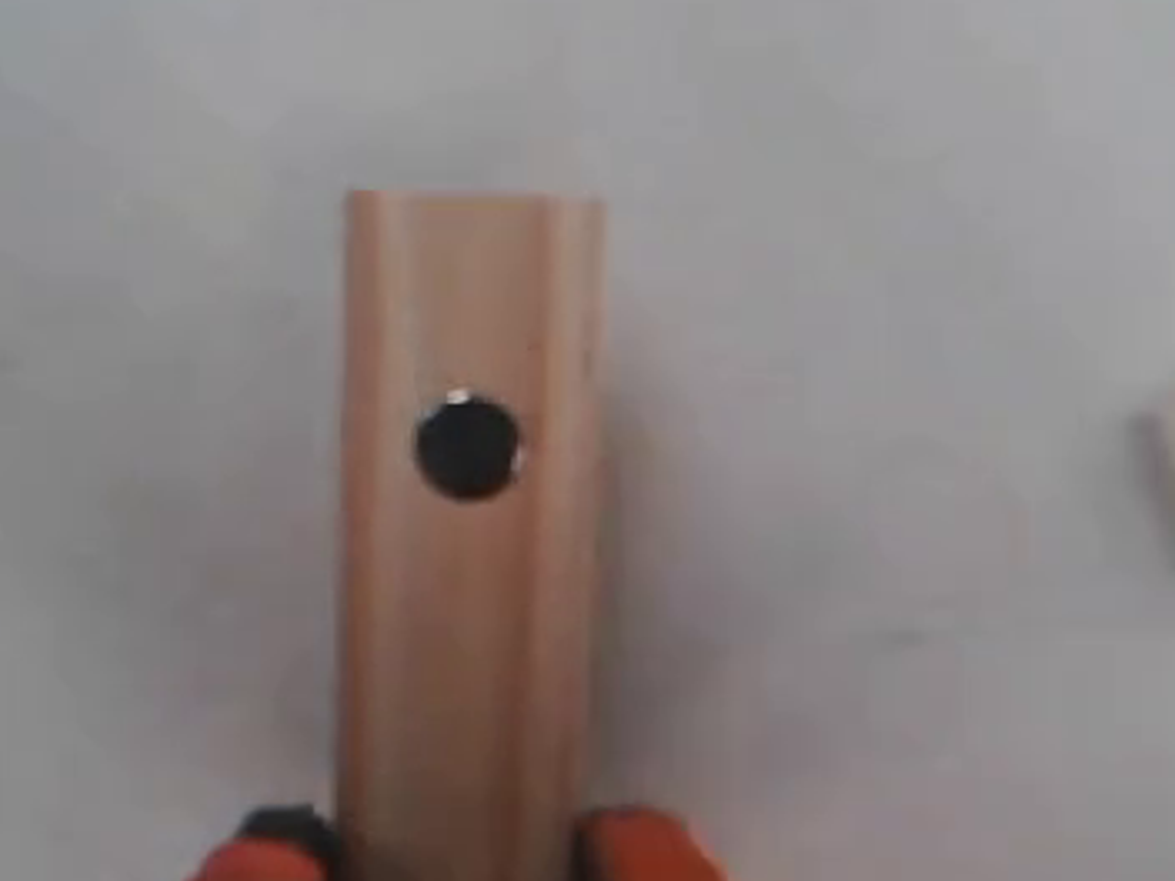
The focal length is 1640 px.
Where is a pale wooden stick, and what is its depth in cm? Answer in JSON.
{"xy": [468, 288], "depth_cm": 10.1}
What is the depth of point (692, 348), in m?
0.14
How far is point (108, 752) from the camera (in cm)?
14.6
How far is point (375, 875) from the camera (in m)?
0.11
